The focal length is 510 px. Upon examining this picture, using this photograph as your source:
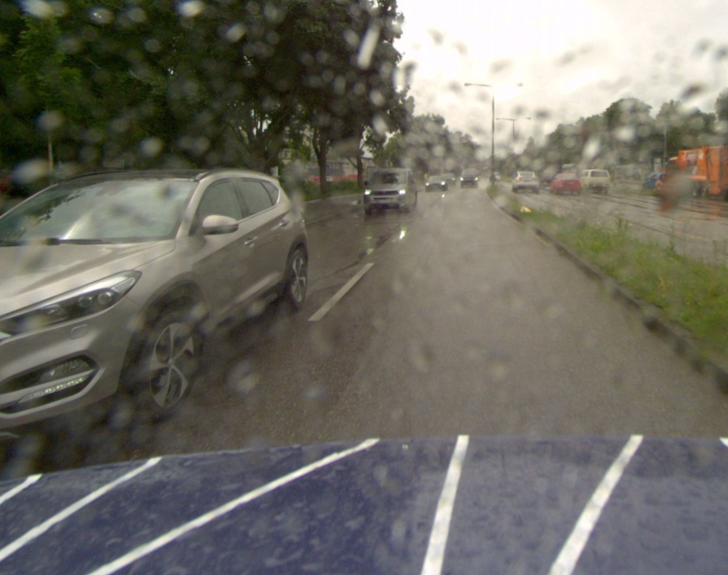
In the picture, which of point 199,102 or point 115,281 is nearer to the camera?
point 115,281

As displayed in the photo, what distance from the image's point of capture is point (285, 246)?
5959 mm

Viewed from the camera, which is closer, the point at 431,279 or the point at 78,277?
the point at 78,277

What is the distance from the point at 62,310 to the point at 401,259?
709 centimetres

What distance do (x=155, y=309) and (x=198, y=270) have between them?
1.97 feet

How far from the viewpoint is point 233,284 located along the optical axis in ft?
15.7

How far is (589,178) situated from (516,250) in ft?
105

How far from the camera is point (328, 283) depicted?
8290mm

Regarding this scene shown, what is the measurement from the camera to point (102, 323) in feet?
10.8

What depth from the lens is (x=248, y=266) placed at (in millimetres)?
4987

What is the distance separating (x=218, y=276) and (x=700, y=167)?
33.5 meters

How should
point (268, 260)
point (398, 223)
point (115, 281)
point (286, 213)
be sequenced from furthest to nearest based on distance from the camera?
1. point (398, 223)
2. point (286, 213)
3. point (268, 260)
4. point (115, 281)

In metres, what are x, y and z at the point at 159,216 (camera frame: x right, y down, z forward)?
(-2.27, -0.86, 6.40)

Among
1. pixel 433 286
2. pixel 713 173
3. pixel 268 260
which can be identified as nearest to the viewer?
pixel 268 260

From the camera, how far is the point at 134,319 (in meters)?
3.47

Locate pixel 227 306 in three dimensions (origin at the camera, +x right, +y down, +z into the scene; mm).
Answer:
(-1062, 115, 4627)

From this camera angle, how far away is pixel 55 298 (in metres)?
3.46

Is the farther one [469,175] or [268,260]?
[469,175]

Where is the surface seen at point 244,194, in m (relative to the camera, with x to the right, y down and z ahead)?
(-1.18, -0.97, 5.52)

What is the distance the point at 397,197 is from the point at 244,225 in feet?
49.5

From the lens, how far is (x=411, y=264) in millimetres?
9511

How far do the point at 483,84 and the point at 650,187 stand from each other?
1866 centimetres

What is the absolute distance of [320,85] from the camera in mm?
20536
